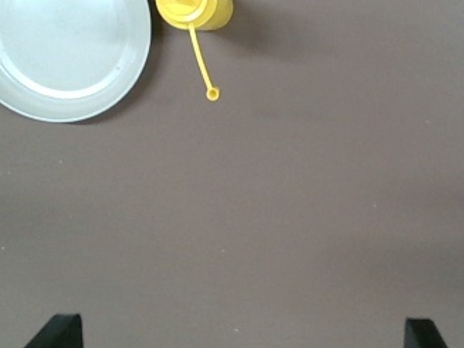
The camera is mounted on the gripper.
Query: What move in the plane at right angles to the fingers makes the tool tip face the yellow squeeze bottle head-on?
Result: 58 mm left, 128 mm up.
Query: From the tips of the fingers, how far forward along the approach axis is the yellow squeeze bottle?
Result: Approximately 269 mm.
